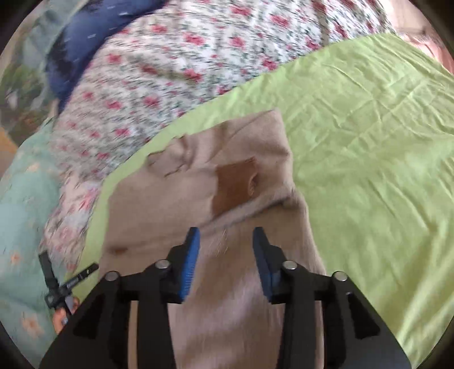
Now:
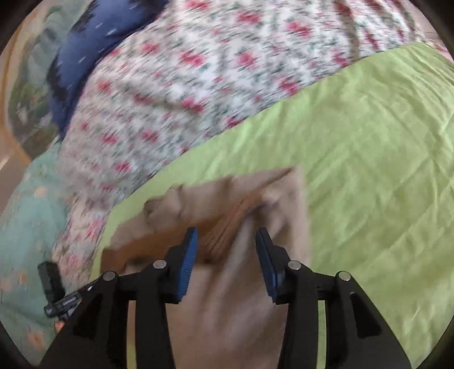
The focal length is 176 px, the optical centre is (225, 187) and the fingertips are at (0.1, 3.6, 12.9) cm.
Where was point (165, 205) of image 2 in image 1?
[167, 152]
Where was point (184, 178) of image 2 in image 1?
[184, 132]
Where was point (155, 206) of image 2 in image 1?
[156, 158]
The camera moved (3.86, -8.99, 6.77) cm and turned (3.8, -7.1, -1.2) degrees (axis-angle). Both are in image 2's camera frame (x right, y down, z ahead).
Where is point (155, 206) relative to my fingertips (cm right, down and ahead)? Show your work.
In image 1: (156, 158)
Lens distortion: too large to triangulate
Depth: about 35.0 cm
Right of the camera: about -15.0 cm
Down from the camera: about 4.1 cm
Offset = (right, down, depth) - fingertips = (-15.0, 4.1, 35.0) - (0.1, 3.6, 12.9) = (-15.1, 0.5, 22.1) cm
Is that point where the fingertips would close? no
